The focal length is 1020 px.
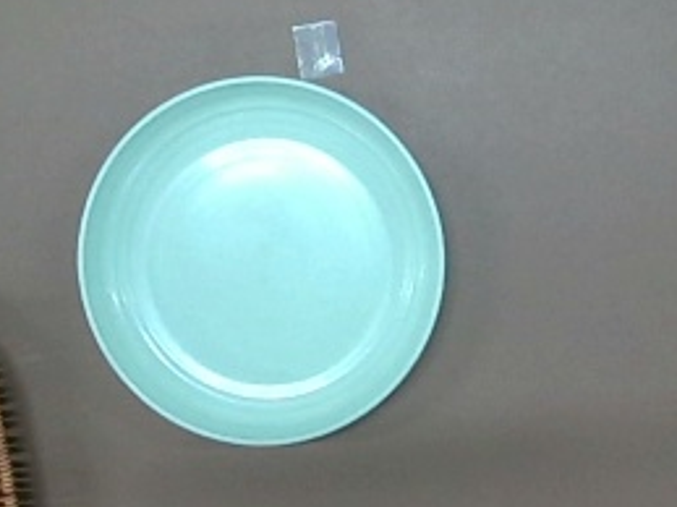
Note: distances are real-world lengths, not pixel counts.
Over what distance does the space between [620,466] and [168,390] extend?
0.255 meters

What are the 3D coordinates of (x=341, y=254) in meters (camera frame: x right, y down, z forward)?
(0.002, 0.001, 0.558)

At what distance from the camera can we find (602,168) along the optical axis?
0.552 metres

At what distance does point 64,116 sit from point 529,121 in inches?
10.19

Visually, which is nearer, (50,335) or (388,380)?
(388,380)

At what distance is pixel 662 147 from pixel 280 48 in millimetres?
216

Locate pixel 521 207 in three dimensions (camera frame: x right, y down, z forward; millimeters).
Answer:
(101, -25, 557)

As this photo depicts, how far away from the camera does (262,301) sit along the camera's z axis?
56.2cm

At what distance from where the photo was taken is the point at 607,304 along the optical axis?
55.4cm

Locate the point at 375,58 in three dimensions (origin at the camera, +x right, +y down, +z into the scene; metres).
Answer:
(0.021, -0.106, 0.562)

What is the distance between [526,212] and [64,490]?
308 millimetres

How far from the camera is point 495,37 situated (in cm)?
55.5

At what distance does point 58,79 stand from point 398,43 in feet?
0.625

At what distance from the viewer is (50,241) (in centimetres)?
58.1

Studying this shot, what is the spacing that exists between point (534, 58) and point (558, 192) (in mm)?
73

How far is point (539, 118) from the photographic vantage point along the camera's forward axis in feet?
1.819

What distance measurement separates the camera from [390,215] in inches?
21.79

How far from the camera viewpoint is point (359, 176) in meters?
0.556

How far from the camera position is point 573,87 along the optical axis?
1.813 ft
